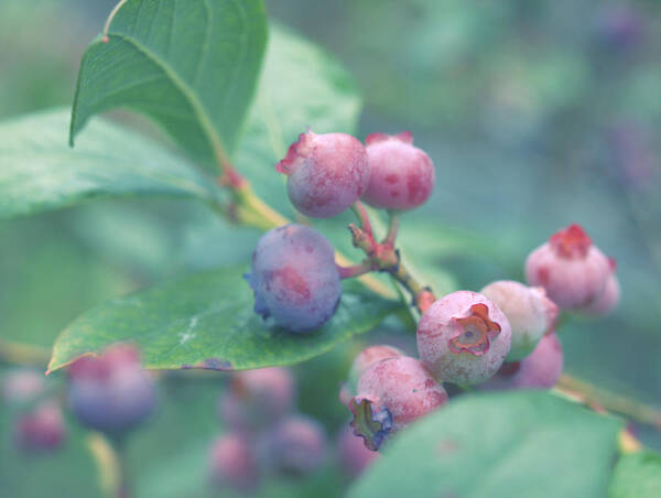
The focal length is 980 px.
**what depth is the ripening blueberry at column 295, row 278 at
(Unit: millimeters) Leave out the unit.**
122

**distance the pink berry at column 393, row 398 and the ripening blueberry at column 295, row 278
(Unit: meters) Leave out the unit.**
0.019

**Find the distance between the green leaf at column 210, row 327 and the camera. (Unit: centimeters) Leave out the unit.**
13.2

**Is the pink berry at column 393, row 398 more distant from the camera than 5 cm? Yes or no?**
Yes

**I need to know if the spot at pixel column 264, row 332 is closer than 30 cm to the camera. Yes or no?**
Yes

